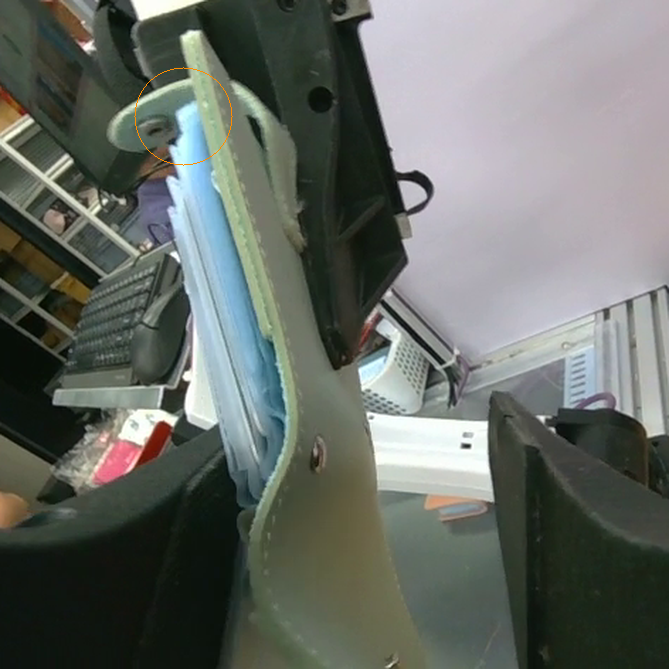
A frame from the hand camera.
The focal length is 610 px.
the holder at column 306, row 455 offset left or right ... Left by 0.013 m.
